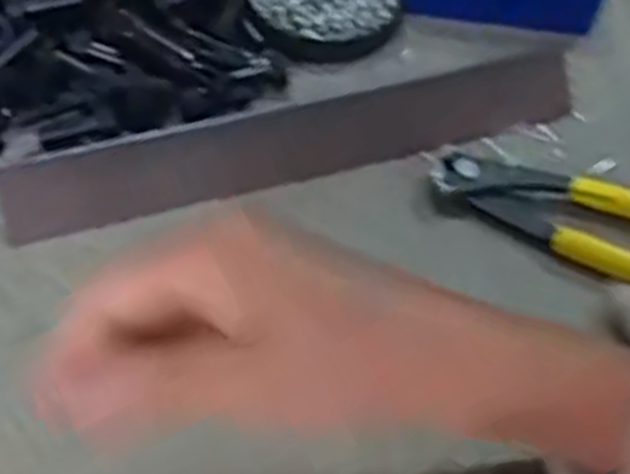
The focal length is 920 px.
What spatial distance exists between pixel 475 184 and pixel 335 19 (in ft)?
0.455

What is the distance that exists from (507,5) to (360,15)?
0.308 feet

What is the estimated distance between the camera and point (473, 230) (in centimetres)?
42.7

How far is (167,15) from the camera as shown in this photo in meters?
0.483

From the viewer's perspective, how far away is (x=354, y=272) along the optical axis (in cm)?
26.2

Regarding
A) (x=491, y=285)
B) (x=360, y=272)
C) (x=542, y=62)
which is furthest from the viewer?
(x=542, y=62)

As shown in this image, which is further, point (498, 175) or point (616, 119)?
point (616, 119)

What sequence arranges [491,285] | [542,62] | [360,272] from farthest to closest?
[542,62]
[491,285]
[360,272]

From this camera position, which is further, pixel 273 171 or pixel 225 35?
pixel 225 35

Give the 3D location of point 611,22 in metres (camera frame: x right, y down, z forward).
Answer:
(0.168, -0.122, 0.533)

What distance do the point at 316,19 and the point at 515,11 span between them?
0.121 metres

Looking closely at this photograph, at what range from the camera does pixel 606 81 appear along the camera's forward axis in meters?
0.508

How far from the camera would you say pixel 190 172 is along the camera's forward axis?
427mm

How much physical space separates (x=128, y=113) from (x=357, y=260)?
8.25 inches

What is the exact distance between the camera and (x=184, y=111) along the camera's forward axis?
45.6 cm

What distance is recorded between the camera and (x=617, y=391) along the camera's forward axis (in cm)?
25.7

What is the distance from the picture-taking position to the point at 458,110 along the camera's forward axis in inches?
18.19

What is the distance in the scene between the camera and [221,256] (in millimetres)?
244

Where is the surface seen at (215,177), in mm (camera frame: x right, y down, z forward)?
(-47, -28, 430)

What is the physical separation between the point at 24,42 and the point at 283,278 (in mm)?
273

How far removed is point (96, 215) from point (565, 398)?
23.8cm

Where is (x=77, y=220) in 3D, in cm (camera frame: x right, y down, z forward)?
(-10.7, -0.7, 41.3)

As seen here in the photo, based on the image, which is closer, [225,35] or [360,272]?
[360,272]
